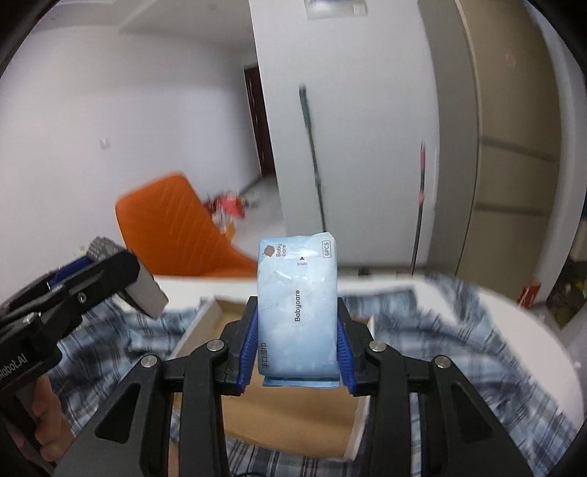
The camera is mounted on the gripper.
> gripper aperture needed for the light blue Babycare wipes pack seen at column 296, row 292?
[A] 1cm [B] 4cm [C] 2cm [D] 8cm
B
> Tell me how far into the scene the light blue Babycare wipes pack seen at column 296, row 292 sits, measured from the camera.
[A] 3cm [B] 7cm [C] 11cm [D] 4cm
C
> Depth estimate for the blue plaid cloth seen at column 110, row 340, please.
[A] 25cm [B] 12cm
A
